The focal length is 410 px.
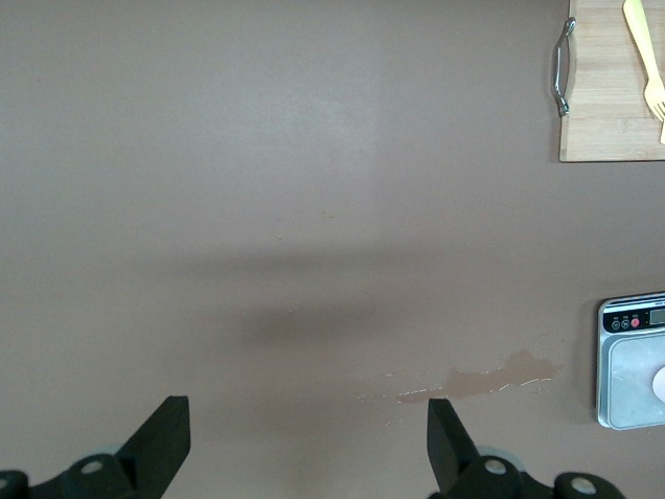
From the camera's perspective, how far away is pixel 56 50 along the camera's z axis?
485 mm

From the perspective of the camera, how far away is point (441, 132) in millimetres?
531

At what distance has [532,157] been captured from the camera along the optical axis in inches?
21.44

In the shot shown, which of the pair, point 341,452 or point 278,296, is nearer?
point 278,296

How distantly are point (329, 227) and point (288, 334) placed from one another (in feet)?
0.527

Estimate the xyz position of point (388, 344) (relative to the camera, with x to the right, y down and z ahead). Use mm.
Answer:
(80, 137, 579)

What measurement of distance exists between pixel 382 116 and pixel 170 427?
46.7cm

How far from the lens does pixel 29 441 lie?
0.570 meters

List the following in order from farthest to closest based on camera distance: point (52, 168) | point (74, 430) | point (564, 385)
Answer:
1. point (564, 385)
2. point (74, 430)
3. point (52, 168)

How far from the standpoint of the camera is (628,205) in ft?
1.855

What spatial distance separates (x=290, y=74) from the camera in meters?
0.507

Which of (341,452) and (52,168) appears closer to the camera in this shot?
(52,168)

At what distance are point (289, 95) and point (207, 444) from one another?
1.645 ft

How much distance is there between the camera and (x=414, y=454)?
2.013 feet

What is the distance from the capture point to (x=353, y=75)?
512mm

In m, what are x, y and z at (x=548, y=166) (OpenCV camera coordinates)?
(0.294, -0.113, 0.548)

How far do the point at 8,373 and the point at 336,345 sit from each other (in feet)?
1.473

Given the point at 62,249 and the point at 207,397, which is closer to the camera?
the point at 62,249

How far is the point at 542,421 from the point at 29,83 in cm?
84.2

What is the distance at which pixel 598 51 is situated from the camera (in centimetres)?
51.7

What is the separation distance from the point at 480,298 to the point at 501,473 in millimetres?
506

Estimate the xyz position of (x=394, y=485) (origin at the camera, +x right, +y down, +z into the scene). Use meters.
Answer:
(0.097, 0.368, 0.621)

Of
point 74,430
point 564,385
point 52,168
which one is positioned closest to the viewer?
point 52,168
